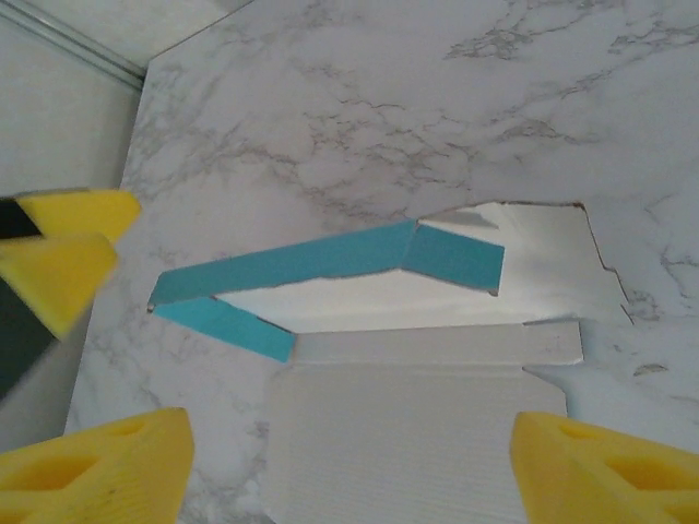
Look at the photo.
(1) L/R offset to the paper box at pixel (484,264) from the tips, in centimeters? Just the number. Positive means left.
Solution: -4.7
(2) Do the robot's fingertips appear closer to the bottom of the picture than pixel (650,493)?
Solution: no
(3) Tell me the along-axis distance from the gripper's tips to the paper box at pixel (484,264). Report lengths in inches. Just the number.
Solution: 2.8
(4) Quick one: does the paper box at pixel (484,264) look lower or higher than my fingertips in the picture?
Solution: higher
